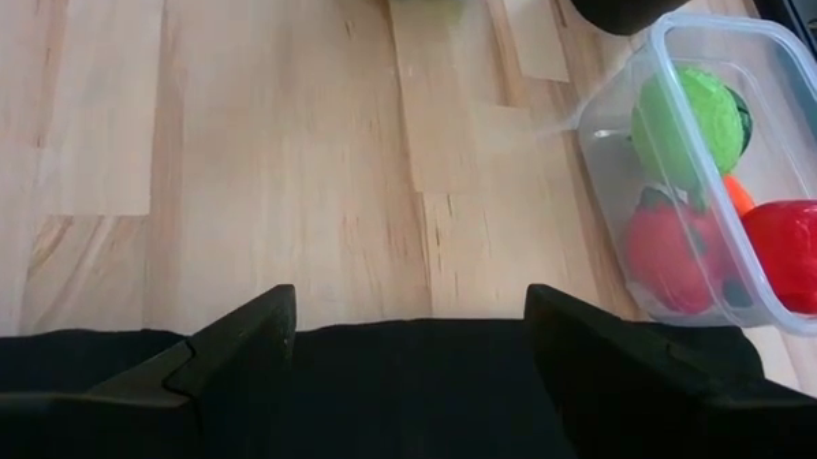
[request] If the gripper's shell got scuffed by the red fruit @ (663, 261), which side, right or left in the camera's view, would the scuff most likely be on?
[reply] right
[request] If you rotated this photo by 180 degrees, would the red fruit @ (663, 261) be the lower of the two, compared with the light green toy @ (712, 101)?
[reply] no
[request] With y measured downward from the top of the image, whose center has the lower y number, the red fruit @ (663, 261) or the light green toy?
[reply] the light green toy
